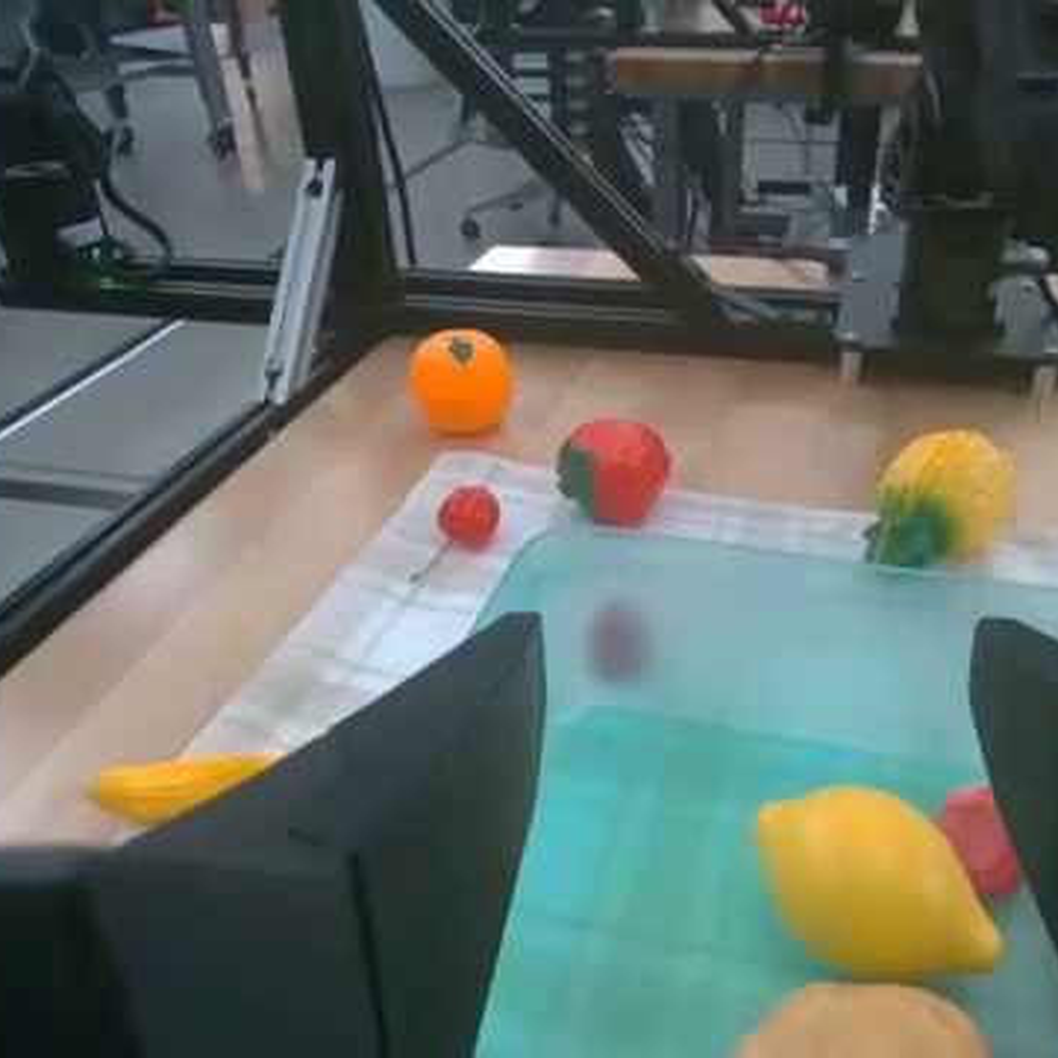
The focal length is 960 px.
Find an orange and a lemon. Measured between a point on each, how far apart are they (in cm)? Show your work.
Orange: pixel (459, 365), depth ≈ 47.0 cm
Lemon: pixel (871, 886), depth ≈ 22.5 cm
Offset across the image ≈ 22.2 cm
Depth offset = 47.0 - 22.5 = 24.5 cm
Straight-line distance = √(offset across the image² + depth offset²) = √(22.2² + 24.5²) = 33.1 cm
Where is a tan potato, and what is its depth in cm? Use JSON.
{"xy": [836, 1018], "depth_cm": 19.4}
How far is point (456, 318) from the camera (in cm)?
60.1
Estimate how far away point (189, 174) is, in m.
3.901
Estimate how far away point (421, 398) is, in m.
0.480
